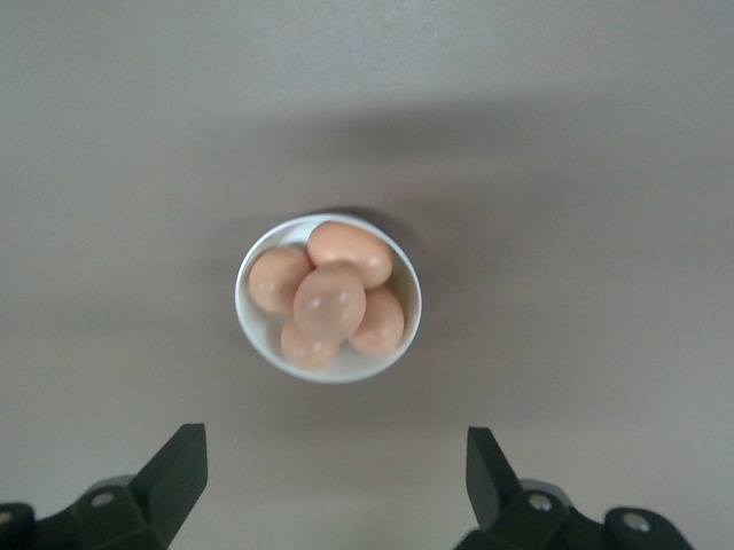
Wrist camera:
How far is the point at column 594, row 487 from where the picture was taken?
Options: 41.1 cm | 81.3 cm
41.1 cm
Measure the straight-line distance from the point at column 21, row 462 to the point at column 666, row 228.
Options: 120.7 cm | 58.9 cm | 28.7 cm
58.9 cm
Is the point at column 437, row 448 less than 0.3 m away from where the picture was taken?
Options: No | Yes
No
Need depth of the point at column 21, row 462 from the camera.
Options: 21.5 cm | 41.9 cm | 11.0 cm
41.9 cm
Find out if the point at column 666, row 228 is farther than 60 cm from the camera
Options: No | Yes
No
